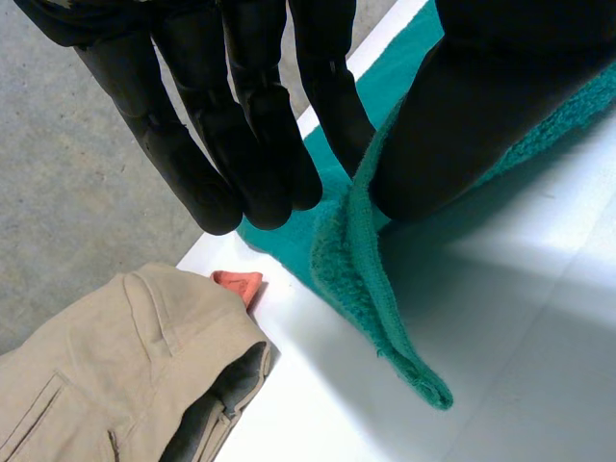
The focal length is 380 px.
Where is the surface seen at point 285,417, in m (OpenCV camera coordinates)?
(-0.011, 0.085, 0.175)

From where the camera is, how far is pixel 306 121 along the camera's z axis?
617 mm

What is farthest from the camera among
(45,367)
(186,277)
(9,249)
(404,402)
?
(9,249)

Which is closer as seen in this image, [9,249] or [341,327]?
[341,327]

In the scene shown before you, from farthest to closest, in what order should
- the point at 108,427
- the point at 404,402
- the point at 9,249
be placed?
1. the point at 9,249
2. the point at 108,427
3. the point at 404,402

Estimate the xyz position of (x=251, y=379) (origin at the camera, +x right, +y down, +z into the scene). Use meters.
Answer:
(-0.031, 0.079, 0.205)

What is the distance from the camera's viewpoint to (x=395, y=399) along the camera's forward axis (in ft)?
0.47

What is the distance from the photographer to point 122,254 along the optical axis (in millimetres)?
572

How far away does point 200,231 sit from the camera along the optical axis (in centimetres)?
60.8

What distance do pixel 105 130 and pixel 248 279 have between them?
0.39 m

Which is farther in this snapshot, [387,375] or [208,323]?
[208,323]

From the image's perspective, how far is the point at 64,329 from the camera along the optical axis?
0.28 metres

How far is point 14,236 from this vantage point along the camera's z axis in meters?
0.52

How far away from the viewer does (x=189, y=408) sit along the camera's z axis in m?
0.21

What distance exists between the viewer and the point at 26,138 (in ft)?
1.65

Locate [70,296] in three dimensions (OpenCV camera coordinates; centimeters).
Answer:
(-35.3, 9.3, 55.6)

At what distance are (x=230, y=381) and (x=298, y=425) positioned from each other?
0.201ft

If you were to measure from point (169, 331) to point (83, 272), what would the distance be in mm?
402

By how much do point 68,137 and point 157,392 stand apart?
45.3 centimetres

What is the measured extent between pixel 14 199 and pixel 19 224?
0.04 meters

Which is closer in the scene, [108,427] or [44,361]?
[108,427]

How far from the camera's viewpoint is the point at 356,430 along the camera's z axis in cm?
14.7

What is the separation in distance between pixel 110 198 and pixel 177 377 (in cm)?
43.0
